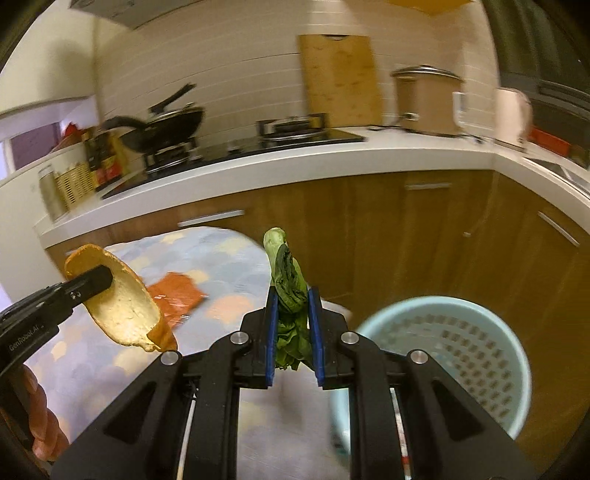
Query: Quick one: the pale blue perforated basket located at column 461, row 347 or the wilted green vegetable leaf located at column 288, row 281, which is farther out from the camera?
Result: the pale blue perforated basket
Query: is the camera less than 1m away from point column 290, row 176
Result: yes
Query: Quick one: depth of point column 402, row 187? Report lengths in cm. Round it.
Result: 46cm
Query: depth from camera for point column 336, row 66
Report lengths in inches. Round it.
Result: 28in
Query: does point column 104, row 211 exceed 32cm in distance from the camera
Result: yes
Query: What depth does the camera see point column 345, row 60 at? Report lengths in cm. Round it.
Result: 71cm
